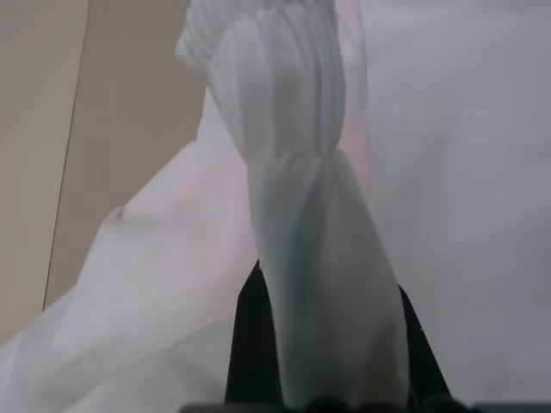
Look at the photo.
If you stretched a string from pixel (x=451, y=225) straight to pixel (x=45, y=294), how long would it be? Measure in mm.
Approximately 237 mm.

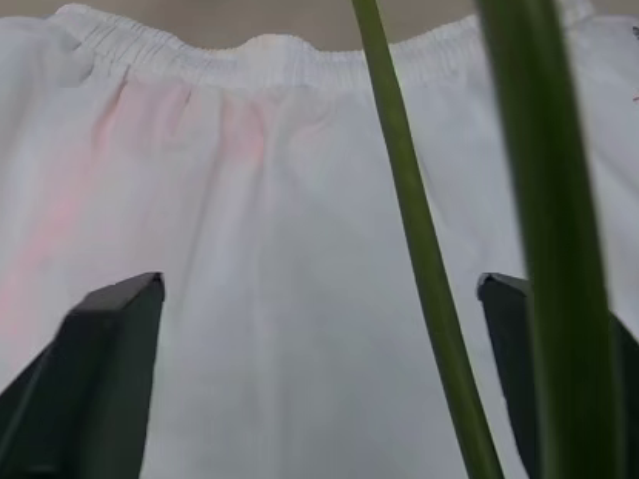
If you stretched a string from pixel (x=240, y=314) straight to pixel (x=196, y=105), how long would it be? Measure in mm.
Approximately 90 mm.

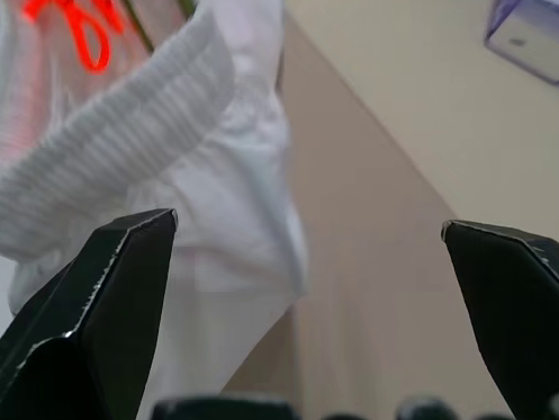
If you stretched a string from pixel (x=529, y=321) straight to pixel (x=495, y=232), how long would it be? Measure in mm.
Approximately 18 mm.

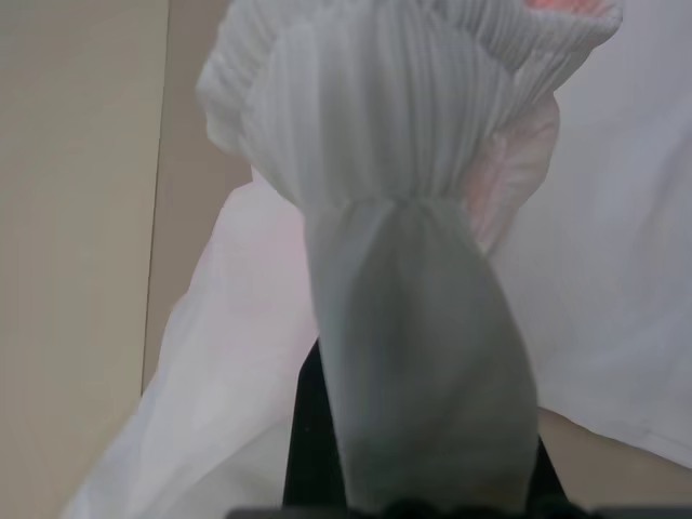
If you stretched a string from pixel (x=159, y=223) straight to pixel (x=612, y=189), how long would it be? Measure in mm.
Approximately 237 mm.

